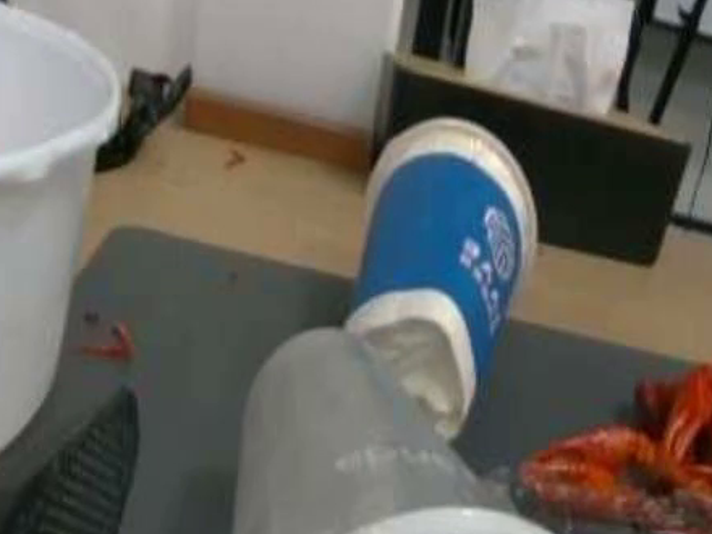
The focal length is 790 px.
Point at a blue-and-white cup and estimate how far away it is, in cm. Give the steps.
Location: (450, 199)
Opposite edges: (366, 239), (510, 301)
Span in the image = √((510 - 366)² + (301 - 239)²) = 157 px
Real span ≈ 7.2 cm
Distance = focal length × real span / span in the image = 790 × 7.2 / 157 = 36.2 cm
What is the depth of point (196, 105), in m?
0.637
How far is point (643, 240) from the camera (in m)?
0.631
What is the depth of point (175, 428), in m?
0.329
